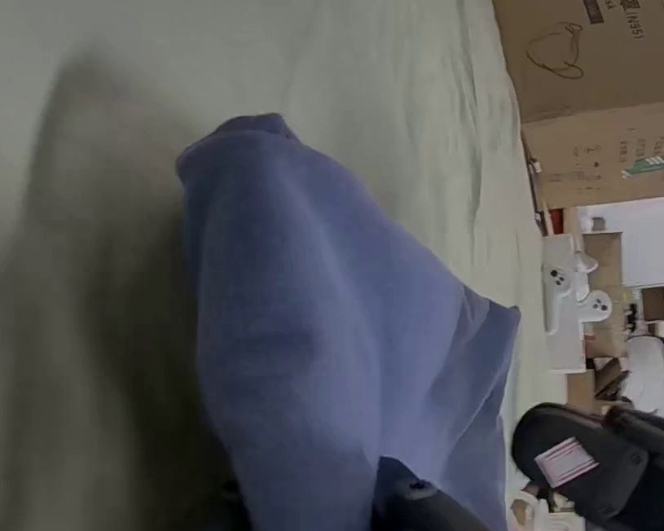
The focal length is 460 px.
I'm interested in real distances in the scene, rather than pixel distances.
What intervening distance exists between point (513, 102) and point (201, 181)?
81.2 centimetres

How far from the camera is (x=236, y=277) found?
0.08 m

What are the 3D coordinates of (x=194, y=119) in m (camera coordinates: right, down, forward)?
(-0.035, -0.038, 0.112)

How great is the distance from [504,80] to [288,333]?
740mm

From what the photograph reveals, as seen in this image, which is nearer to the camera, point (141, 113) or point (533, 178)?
point (141, 113)

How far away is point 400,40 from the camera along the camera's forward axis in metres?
0.26

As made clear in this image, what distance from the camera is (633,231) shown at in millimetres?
2094

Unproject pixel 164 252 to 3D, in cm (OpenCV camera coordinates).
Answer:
(-3.8, -0.3, 10.2)

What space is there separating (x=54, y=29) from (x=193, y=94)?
0.136ft

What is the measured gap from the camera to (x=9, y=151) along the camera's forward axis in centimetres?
7.0

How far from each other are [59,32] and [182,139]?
0.04 metres

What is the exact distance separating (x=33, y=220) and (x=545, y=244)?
0.95 m

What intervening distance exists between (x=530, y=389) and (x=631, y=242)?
2.03 metres

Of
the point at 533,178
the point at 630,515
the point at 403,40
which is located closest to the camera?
the point at 630,515

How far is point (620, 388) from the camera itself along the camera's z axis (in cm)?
150.7

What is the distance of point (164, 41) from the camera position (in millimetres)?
103

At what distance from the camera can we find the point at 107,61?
0.291 ft

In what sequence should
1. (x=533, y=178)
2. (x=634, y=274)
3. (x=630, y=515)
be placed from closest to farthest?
(x=630, y=515)
(x=533, y=178)
(x=634, y=274)

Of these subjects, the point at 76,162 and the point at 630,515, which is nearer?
the point at 76,162

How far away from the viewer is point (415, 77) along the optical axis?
27.0cm

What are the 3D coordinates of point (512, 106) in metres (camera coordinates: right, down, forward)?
(0.313, -0.276, 0.735)

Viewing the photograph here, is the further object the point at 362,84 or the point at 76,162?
the point at 362,84

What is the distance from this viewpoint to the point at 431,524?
7.7cm
